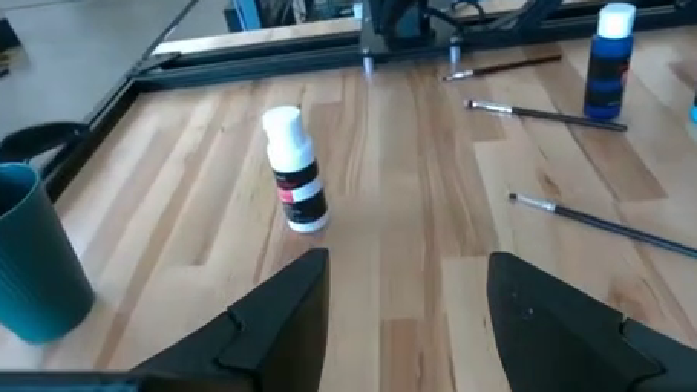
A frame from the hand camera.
(1) Which of point <510, 314> and point <11, 16> is at the front, depth-wise?
1: point <510, 314>
2: point <11, 16>
Solution: 1
(2) How far does point <356, 300> lie from the point of view of this shot?
1: 337 mm
2: 143 mm
3: 219 mm
4: 517 mm
Solution: 1
(3) camera to point <72, 201> distance pls
1: 301 mm
2: 492 mm
3: 185 mm
4: 802 mm
Solution: 2
(4) How far does the camera sit from point <601, 153>?
1: 416 mm
2: 196 mm
Solution: 1
